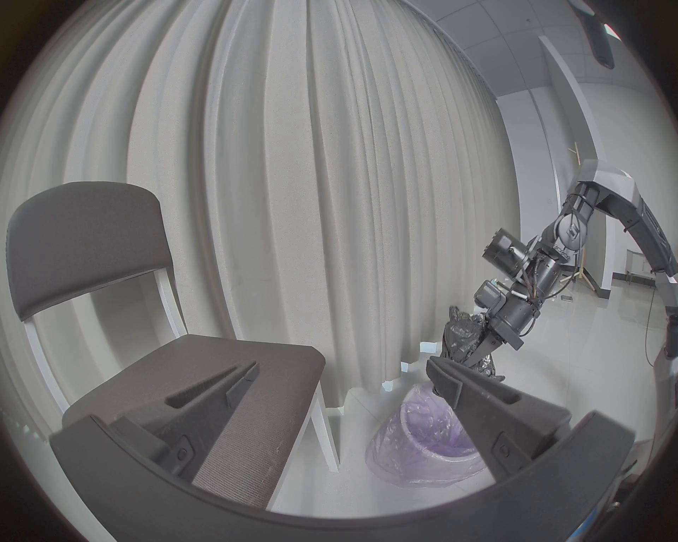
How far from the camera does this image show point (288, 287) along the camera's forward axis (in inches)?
20.18

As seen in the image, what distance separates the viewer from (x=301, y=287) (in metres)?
0.505

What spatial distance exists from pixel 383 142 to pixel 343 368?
79.3 cm

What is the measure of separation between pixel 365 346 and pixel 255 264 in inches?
17.48

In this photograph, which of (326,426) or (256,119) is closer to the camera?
(326,426)

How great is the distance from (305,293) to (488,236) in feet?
4.590

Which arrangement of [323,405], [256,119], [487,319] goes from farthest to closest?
[256,119], [323,405], [487,319]

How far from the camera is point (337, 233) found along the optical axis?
0.562 m

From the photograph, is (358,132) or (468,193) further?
(468,193)

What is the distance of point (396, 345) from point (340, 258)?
15.56 inches

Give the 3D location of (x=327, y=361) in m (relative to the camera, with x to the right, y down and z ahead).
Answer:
(-0.031, 0.286, 0.543)

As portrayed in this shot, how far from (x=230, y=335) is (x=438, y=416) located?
58.1cm

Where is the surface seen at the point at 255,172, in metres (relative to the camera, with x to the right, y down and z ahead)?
(-0.210, -0.253, 0.414)

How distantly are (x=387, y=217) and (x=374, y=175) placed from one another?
13.6cm

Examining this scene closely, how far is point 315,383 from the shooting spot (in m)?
0.242

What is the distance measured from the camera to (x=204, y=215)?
0.376 meters

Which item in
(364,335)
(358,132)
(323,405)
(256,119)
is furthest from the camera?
(364,335)

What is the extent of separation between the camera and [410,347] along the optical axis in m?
0.746

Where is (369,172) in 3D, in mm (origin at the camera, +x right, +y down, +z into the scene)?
(98, -294, 501)

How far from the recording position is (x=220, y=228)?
0.347m

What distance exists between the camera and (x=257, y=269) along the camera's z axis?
1.426 feet

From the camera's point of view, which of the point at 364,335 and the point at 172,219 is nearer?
the point at 172,219

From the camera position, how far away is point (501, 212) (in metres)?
1.204
